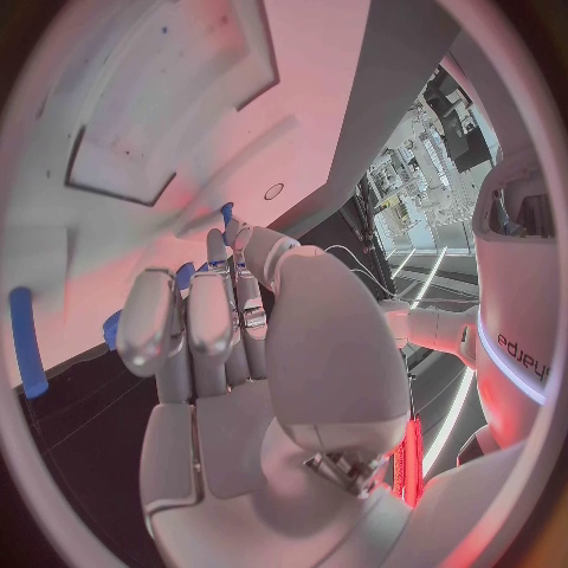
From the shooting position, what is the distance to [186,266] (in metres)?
0.16

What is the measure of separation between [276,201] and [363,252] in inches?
24.31

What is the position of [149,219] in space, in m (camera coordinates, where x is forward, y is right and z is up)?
(0.076, -0.079, 0.032)

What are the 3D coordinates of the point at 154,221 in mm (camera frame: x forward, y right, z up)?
(81, -79, 32)

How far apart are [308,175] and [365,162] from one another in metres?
0.17

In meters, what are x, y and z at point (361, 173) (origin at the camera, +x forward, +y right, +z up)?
(0.308, 0.194, 0.205)

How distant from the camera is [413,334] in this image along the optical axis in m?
0.35

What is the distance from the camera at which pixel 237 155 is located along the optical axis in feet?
0.27

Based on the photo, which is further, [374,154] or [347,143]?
[374,154]

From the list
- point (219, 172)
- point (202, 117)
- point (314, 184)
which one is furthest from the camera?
point (314, 184)

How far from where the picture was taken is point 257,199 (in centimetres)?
14.4

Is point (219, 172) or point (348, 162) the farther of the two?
point (348, 162)

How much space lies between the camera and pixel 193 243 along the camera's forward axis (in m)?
0.14

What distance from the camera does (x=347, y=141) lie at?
0.15 metres

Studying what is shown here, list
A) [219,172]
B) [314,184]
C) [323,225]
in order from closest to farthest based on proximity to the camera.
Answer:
[219,172] < [314,184] < [323,225]

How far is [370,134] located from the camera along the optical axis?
156 millimetres

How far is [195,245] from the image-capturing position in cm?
14.3

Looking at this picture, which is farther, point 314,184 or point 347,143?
point 314,184

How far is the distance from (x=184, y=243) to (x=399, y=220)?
4130mm

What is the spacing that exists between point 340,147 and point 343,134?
2.3 cm

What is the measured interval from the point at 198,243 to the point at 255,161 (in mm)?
85

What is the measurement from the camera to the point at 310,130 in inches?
3.95

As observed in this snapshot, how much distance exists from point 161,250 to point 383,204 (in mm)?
3643
